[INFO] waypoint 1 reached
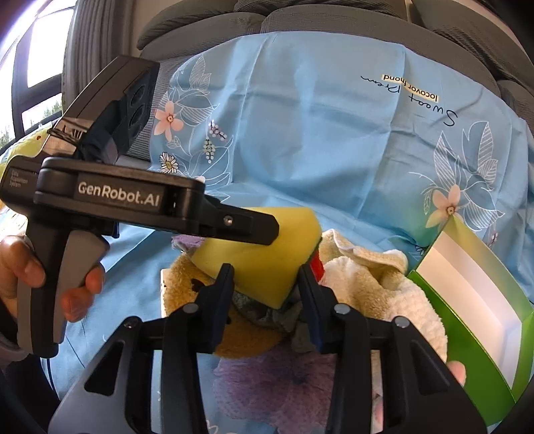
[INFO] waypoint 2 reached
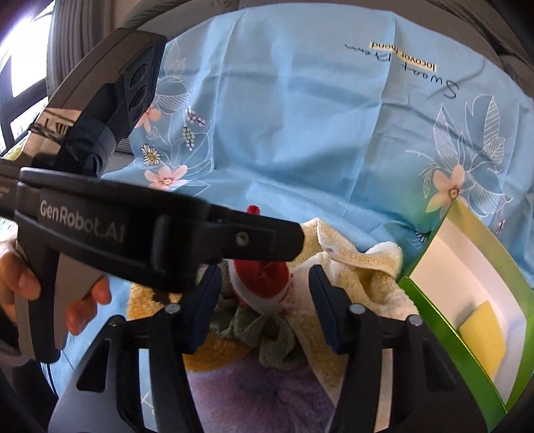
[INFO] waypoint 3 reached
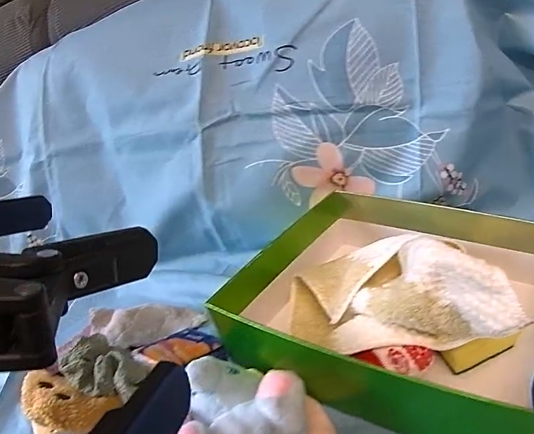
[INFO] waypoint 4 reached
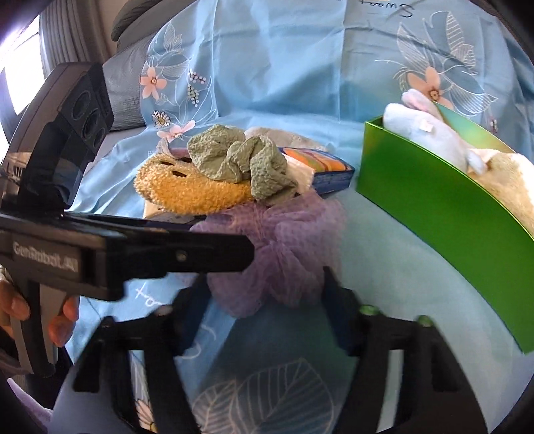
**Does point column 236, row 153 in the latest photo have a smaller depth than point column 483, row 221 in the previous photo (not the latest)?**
Yes.

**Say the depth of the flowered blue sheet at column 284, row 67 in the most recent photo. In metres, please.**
0.278

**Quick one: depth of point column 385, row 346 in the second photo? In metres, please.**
0.063

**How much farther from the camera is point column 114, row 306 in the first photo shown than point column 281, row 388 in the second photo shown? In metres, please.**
0.066

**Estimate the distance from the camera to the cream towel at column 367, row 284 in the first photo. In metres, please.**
0.149

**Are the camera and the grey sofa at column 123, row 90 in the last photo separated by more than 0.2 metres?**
Yes.

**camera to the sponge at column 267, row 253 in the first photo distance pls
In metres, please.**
0.121

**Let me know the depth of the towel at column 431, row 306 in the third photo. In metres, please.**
0.250

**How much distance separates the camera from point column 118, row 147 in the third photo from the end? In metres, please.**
0.446

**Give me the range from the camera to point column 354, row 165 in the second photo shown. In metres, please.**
0.250

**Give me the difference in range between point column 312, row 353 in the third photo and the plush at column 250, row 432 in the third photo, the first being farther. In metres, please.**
0.035

